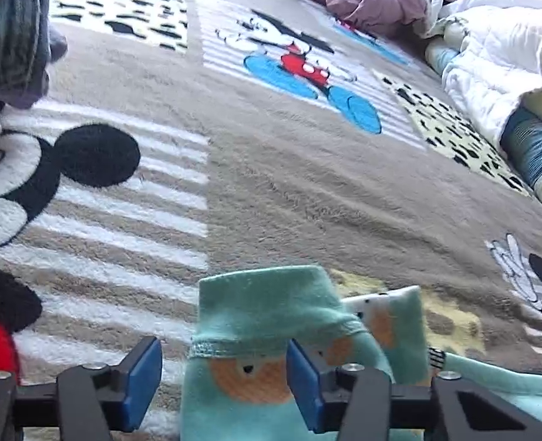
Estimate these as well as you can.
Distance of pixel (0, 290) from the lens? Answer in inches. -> 6.1 in
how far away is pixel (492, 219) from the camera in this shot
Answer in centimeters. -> 47.2 cm
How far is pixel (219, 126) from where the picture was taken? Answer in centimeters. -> 32.7 cm
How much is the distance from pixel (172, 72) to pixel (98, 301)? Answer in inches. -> 10.2 in
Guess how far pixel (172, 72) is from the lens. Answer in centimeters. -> 37.0 cm
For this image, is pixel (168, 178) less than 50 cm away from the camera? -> yes
